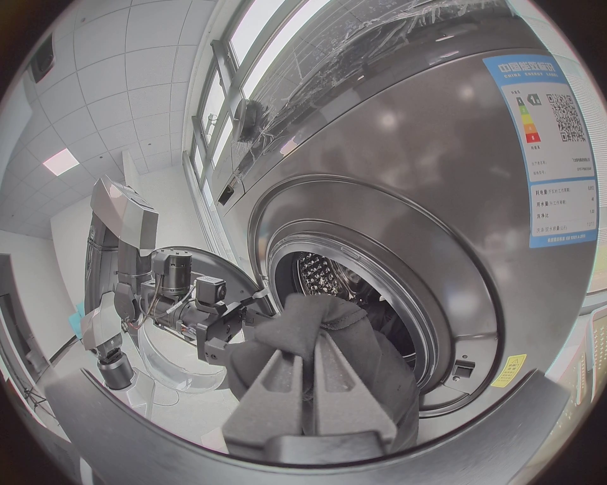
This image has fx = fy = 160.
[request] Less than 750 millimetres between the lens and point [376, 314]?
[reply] yes
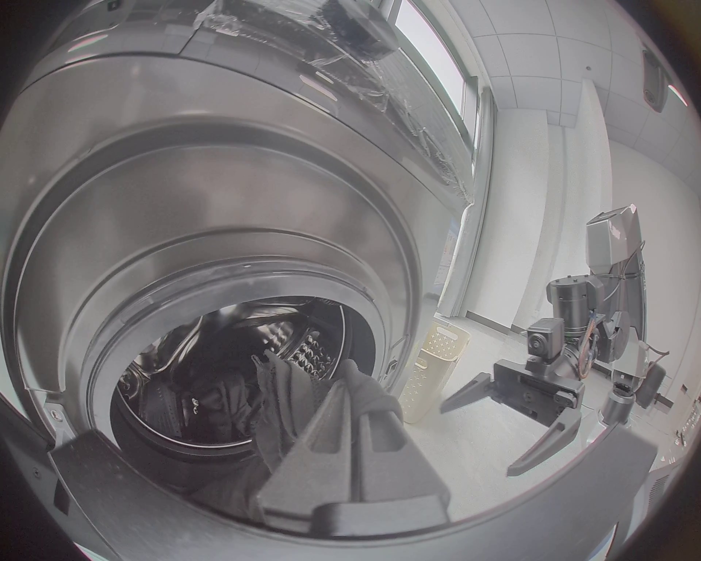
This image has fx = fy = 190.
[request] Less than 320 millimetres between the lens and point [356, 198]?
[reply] yes
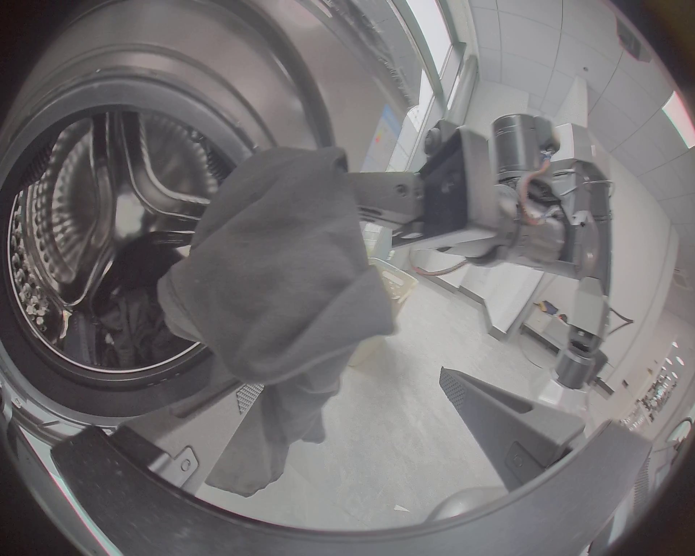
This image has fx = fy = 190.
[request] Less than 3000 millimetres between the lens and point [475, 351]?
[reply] yes
